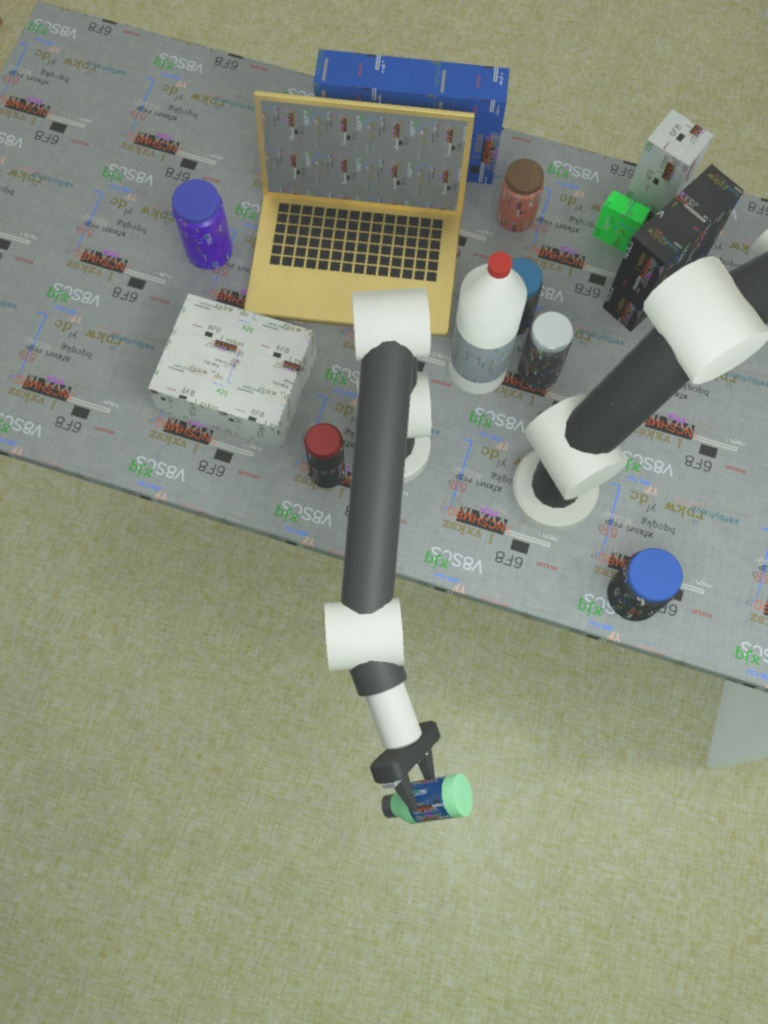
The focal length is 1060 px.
Is the laptop at pixel (356, 205) nearer the camera than the point at (383, 596) is? Reply YES or NO.
NO.
What is the distance between the camera and the box at pixel (620, 220)?
Around 1.63 meters.
What's the spatial distance between the laptop at pixel (356, 205) and the point at (755, 514)?
Around 0.78 meters.
distance camera the jar at pixel (520, 195)
Around 1.61 meters.
What depth does the camera see the point at (559, 303) at?
Around 1.67 meters.
